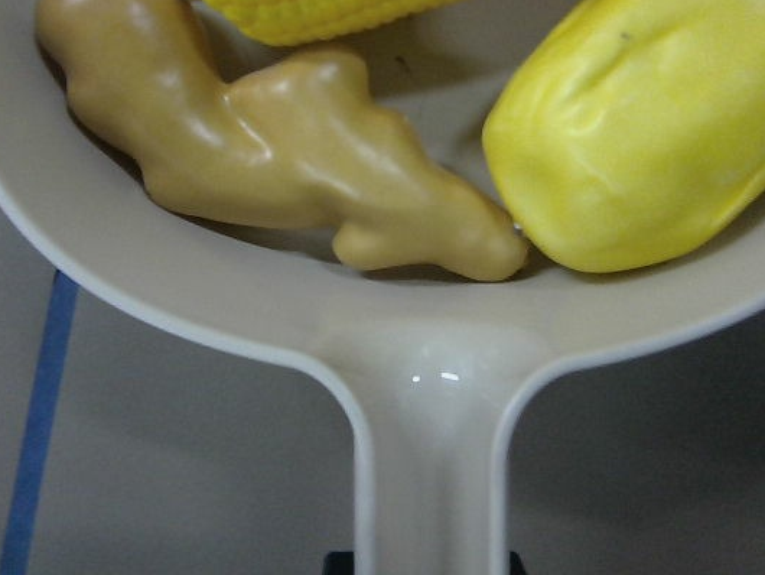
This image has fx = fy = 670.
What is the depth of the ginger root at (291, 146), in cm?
16.1
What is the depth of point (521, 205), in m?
0.155
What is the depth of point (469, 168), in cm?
18.4
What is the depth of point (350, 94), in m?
0.158
